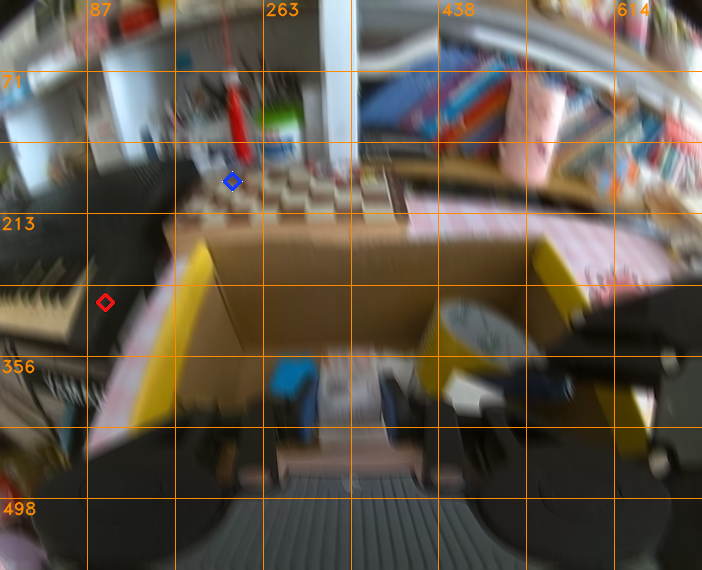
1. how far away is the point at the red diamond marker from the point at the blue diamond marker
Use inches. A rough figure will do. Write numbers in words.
Nine inches
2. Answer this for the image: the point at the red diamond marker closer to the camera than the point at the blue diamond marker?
Yes
